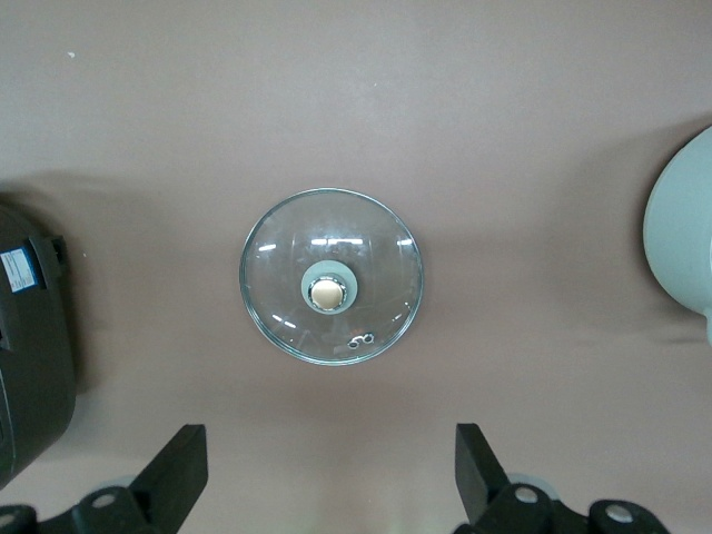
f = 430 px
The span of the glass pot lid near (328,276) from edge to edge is 9.4 inches.
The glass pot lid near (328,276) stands 2.4 inches high.
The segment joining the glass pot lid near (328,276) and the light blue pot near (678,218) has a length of 15.5 inches.
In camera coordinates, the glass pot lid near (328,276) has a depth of 20.4 inches.
